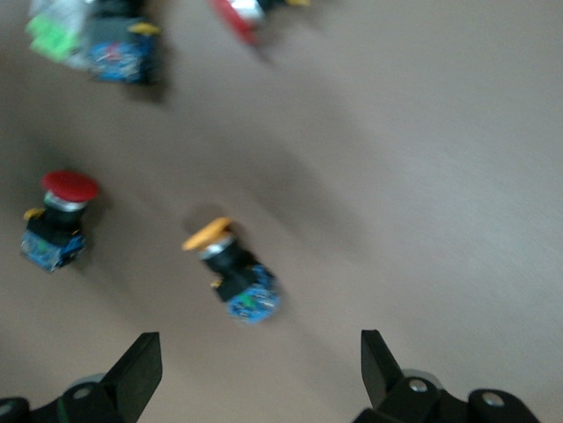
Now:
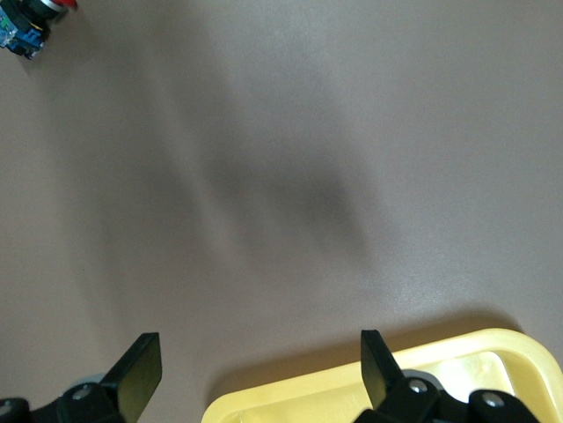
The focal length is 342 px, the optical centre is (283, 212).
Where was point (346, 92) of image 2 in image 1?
[467, 186]
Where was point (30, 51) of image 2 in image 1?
[77, 254]
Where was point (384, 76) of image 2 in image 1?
[509, 152]
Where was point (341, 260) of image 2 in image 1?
[524, 362]
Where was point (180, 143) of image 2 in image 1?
[290, 296]
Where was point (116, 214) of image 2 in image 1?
[251, 384]
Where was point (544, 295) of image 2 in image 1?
out of view
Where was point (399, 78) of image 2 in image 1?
[529, 149]
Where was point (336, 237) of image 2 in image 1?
[509, 341]
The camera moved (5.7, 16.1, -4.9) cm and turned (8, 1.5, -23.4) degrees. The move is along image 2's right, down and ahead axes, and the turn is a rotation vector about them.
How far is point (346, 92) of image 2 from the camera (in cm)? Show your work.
Same point in image 1: (467, 186)
Lens distortion: small
Without the rotation = (467, 186) rotated by (-8, -1.5, 23.4) degrees = (444, 306)
Shift in y = 306 − 92 = 214 px
Pixels from centre = 306 − 212 = 94 px
Depth = (focal length × move down − pixels from centre × move ahead) ÷ shift = (342 × 16.1 − 94 × (-4.9)) ÷ 214 = (5506.2 − (-460.6)) ÷ 214 = 5966.8 ÷ 214 = 27.9 cm
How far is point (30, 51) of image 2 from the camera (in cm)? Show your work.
Same point in image 1: (77, 254)
Lens distortion: small
Without the rotation = (77, 254) rotated by (-8, -1.5, 23.4) degrees = (53, 213)
Shift in y = 213 − 51 = 162 px
Pixels from centre = 213 − 212 = 1 px
Depth = (focal length × move down − pixels from centre × move ahead) ÷ shift = (342 × 16.1 − 1 × (-4.9)) ÷ 162 = (5506.2 − (-4.9)) ÷ 162 = 5511.1 ÷ 162 = 34.0 cm
